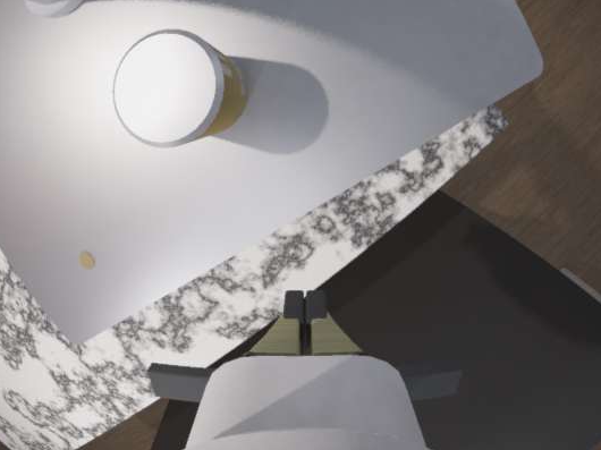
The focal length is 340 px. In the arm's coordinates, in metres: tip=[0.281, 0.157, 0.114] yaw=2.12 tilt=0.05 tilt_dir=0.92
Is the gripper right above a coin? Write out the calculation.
Coin: at (86, 260)
Spot straight below the gripper: (301, 208)
Offset right in the picture ~ -0.243 m
Offset up in the picture ~ -0.054 m
Picture right, in the arm's axes = (cos(yaw), sin(yaw)) = (cos(2.12), sin(2.12)) = (-0.522, 0.853)
Picture up, in the arm's axes = (-sin(yaw), cos(yaw)) = (-0.853, -0.522)
Move = offset right * picture right + offset up * picture up = -0.243 * (-0.522, 0.853) + (-0.054) * (-0.853, -0.522) = (0.173, -0.179) m
New position = tip + move = (0.281, 0.157) + (0.173, -0.179) = (0.454, -0.022) m
Distance to move = sqrt(0.173**2 + (-0.179)**2) = 0.249 m
Lined up (within 0.02 m)? 0.249 >= 0.02, so no
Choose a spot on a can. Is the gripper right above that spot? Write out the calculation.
Can: at (177, 90)
Spot straight below the gripper: (301, 208)
Offset right in the picture ~ -0.071 m
Offset up in the picture ~ 0.107 m
Picture right, in the arm's axes = (cos(yaw), sin(yaw)) = (cos(2.12), sin(2.12)) = (-0.522, 0.853)
Picture up, in the arm's axes = (-sin(yaw), cos(yaw)) = (-0.853, -0.522)
Move = offset right * picture right + offset up * picture up = -0.071 * (-0.522, 0.853) + 0.107 * (-0.853, -0.522) = (-0.054, -0.116) m
New position = tip + move = (0.281, 0.157) + (-0.054, -0.116) = (0.227, 0.041) m
Distance to move = sqrt((-0.054)**2 + (-0.116)**2) = 0.128 m
Lined up (within 0.02 m)? 0.128 >= 0.02, so no
